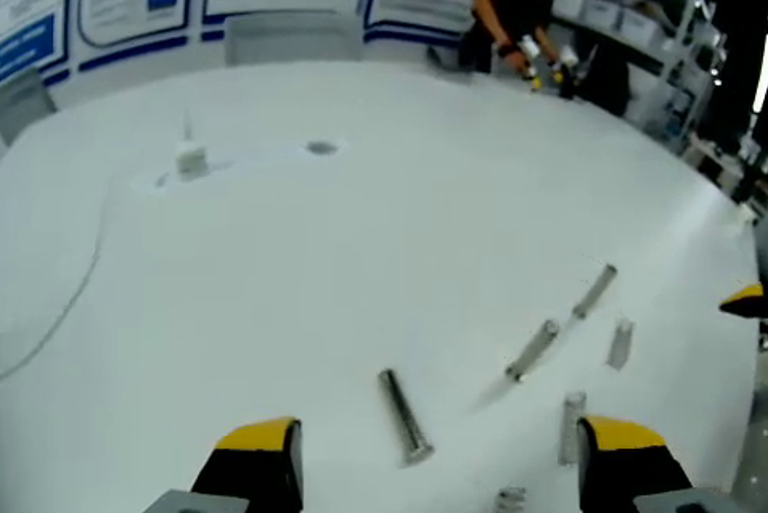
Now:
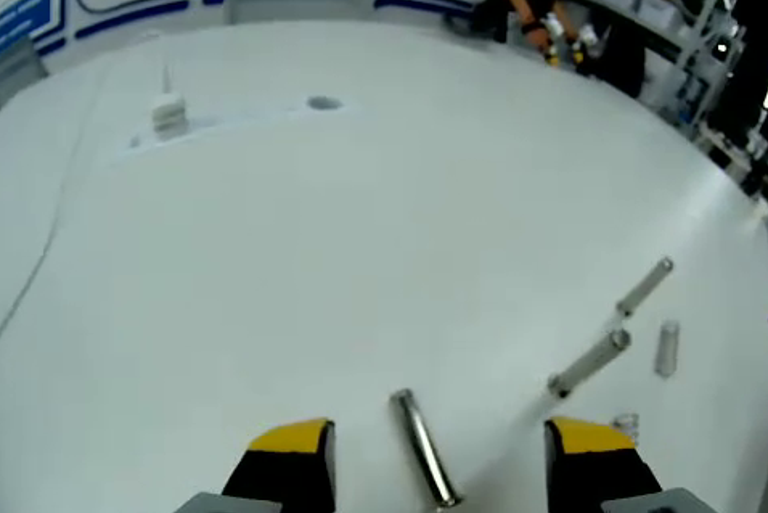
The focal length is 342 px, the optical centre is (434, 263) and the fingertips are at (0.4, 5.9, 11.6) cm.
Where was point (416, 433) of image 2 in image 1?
[398, 398]
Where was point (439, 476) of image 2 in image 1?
[414, 429]
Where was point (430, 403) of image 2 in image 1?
[409, 379]
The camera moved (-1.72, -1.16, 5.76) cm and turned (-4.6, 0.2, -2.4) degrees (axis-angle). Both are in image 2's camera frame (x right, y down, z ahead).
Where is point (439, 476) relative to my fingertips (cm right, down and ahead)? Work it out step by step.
Match in image 1: (414, 429)
Lens distortion: too large to triangulate
Depth: about 12.2 cm
Right of the camera: about 0.2 cm
Down from the camera: about 8.8 cm
From the fingertips = (right, down, depth) - fingertips = (0.2, 8.8, 12.2) - (0.4, 5.9, 11.6) = (-0.2, 2.9, 0.6) cm
Would closing now pinch that exact spot? no
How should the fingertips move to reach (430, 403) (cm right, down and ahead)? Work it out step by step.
Match in image 1: (409, 379)
Lens distortion: small
With the camera's turn undone = (409, 379) rotated by (4.6, -0.2, 2.4) degrees = (404, 348)
Parallax in y = 348 - 403 = -55 px
Pixels from centre = 348 - 263 = 85 px
Depth = (focal length * move down - pixels from centre * move ahead) / parallax = (342 * (-1.16) - 85 * 5.76) / (-55) = (-396.72 - 489.6) / (-55) = -886.32 / (-55) = 16.1 cm
Right of the camera: about -0.2 cm
Down from the camera: about 7.0 cm
From the fingertips = (right, down, depth) - fingertips = (-0.2, 7.0, 16.1) - (0.4, 5.9, 11.6) = (-0.6, 1.1, 4.5) cm
Would closing now pinch that exact spot? no
